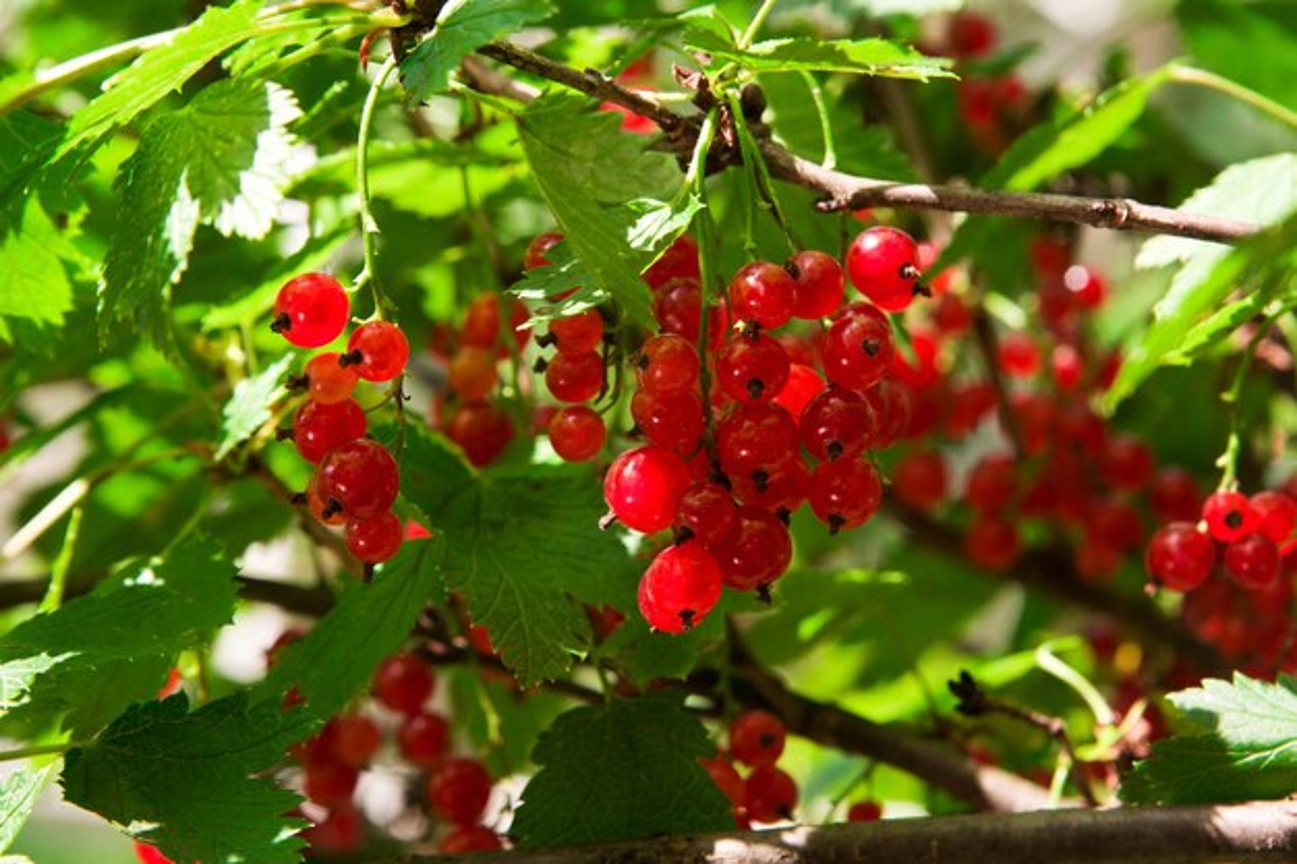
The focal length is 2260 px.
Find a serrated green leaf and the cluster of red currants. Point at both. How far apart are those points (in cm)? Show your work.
Serrated green leaf: at (193, 193), depth ≈ 25.2 cm
Cluster of red currants: at (757, 417), depth ≈ 23.8 cm
Difference in the image plane ≈ 6.7 cm
Depth difference = 25.2 - 23.8 = 1.4 cm
Straight-line distance = sqrt(difference in the image plane^2 + depth difference^2) = sqrt(6.7^2 + 1.4^2) = 6.8 cm
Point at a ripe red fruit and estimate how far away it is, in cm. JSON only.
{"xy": [680, 587], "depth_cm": 24.0}
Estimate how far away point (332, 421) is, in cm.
25.1
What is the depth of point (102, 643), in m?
0.25
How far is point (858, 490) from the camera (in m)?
0.24
